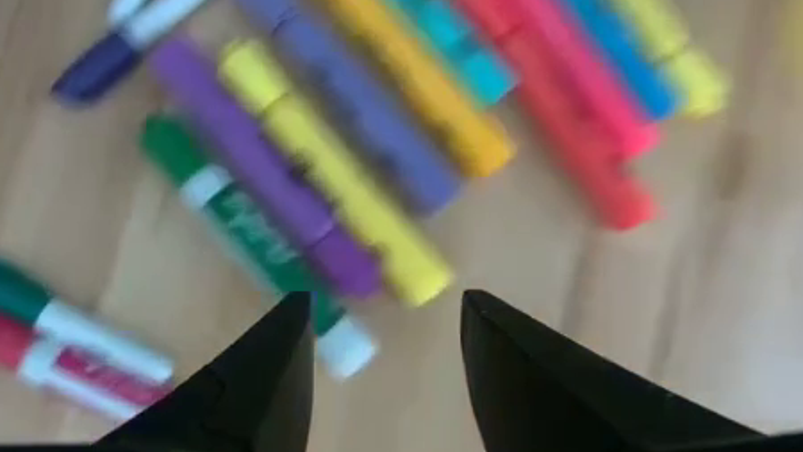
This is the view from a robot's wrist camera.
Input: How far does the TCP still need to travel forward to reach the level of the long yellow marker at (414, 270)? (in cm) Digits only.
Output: 10.2
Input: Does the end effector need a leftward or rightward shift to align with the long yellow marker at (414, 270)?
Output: right
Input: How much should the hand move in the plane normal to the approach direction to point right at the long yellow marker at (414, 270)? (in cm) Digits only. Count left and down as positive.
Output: (-1.6, +3.7)
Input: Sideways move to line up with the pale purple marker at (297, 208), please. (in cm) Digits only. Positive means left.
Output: +2.8
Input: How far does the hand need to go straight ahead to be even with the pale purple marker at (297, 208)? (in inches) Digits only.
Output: 4.2
